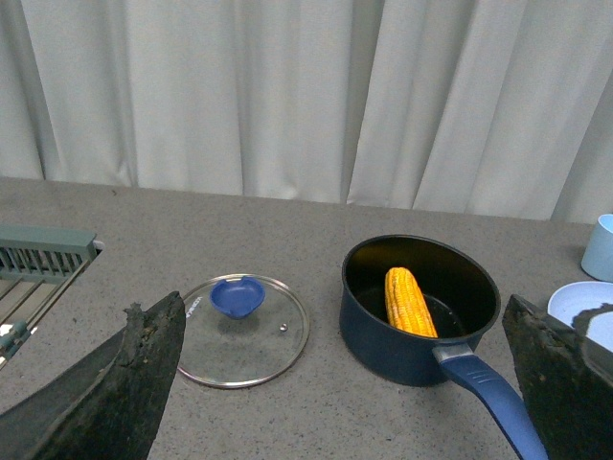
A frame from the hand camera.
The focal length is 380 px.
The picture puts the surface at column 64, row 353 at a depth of 418 millimeters.
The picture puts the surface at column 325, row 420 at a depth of 369 millimeters.
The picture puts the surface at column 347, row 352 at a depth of 439 millimeters.
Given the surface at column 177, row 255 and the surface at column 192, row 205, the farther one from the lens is the surface at column 192, row 205.
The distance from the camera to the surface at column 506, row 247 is 642 millimeters.
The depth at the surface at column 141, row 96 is 637 millimeters.
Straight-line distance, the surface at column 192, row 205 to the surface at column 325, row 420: 455 millimeters.
